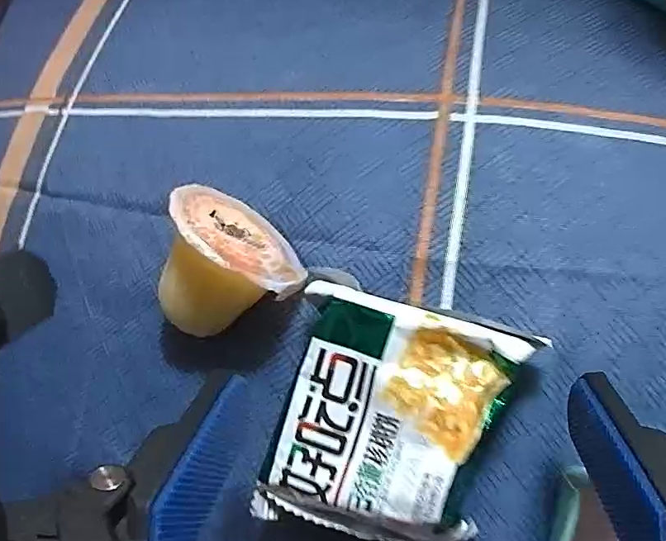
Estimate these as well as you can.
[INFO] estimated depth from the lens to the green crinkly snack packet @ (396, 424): 12.4 cm
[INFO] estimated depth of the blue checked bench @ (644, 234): 14.0 cm
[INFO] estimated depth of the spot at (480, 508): 13.5 cm
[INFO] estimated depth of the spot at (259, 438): 16.0 cm
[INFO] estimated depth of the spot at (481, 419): 12.2 cm
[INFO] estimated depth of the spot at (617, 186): 14.7 cm
